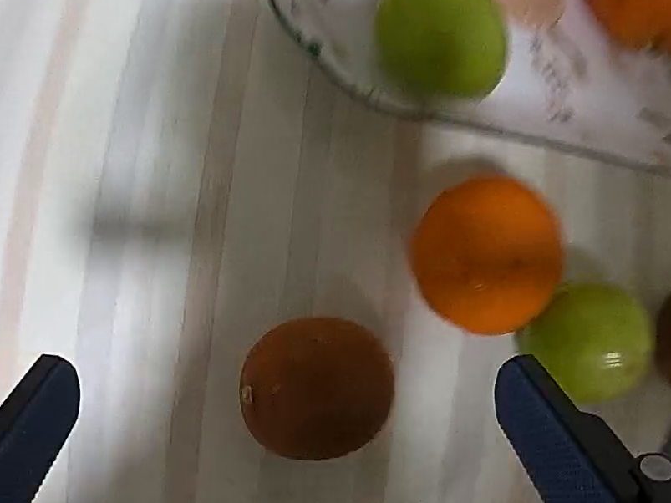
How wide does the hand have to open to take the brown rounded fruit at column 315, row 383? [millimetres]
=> 53 mm.
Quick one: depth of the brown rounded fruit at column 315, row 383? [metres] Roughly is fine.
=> 0.16 m.
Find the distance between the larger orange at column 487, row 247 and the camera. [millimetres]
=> 173 mm.
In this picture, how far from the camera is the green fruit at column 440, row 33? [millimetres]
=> 179 mm.
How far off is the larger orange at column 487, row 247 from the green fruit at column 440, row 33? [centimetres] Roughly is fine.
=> 8 cm.
